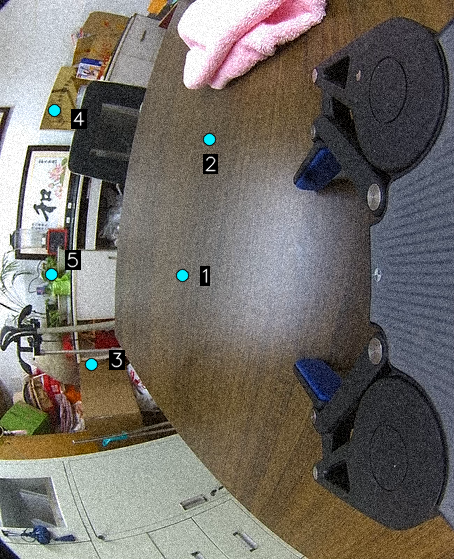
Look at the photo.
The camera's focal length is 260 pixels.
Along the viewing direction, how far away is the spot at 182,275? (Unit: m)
0.28

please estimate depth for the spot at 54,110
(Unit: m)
1.32

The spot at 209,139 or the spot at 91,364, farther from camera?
spot at 91,364

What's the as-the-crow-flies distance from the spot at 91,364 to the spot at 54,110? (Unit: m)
1.87

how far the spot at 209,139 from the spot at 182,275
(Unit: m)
0.15

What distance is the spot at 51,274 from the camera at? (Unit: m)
1.30

